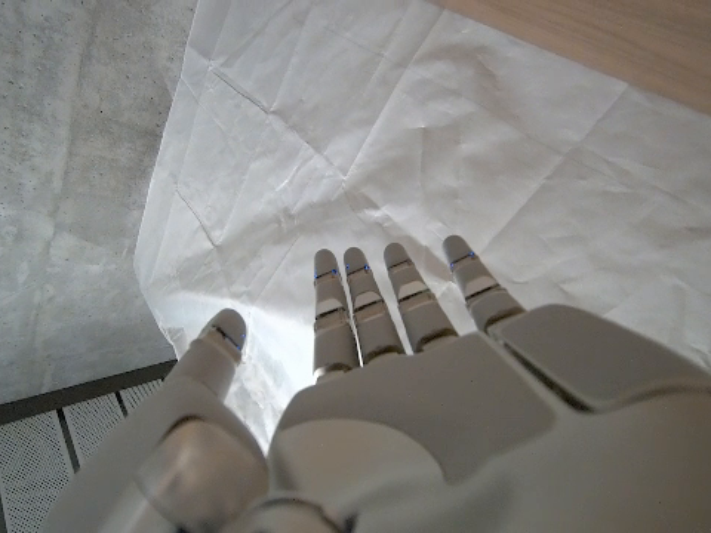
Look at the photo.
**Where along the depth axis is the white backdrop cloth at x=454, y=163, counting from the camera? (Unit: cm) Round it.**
43

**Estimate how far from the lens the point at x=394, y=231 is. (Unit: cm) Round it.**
45

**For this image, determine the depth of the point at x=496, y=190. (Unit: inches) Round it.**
16

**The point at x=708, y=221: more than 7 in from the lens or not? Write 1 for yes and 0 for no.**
1

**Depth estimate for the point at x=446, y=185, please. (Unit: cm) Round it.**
43

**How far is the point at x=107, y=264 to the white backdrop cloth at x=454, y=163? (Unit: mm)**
1158

